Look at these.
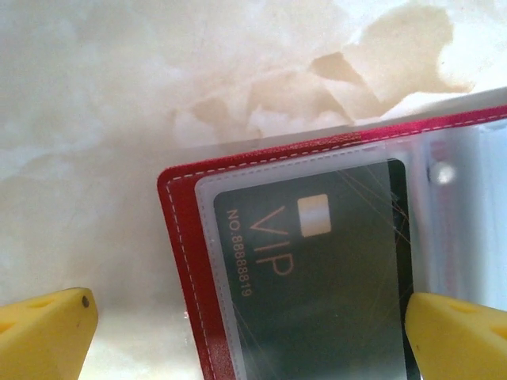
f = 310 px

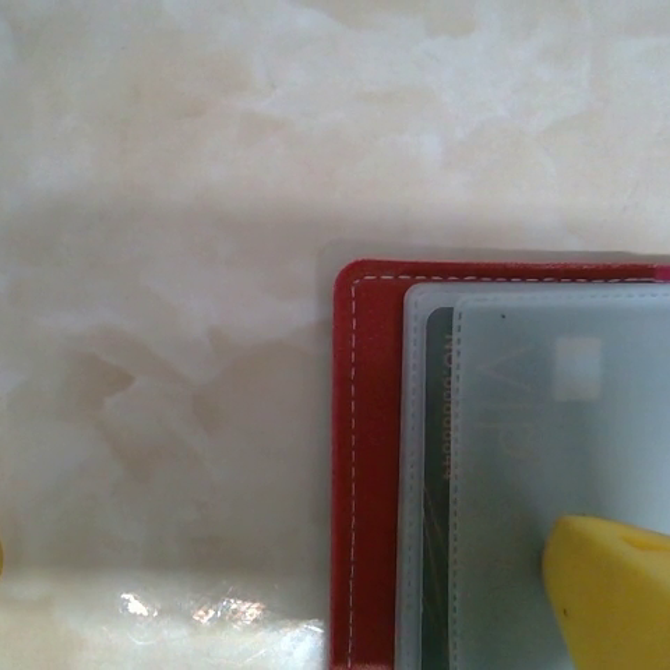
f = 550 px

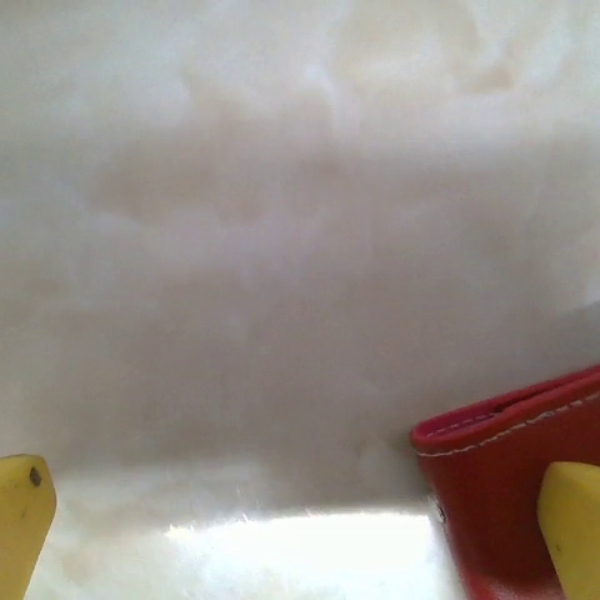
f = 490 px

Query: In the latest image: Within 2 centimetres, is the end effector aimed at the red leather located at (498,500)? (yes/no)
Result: No
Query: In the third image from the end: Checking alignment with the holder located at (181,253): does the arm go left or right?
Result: Left
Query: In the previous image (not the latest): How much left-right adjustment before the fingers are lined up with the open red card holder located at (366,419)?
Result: Right 1.8 centimetres
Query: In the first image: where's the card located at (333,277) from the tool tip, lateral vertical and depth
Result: Right 2.3 centimetres, up 1.2 centimetres and back 0.1 centimetres
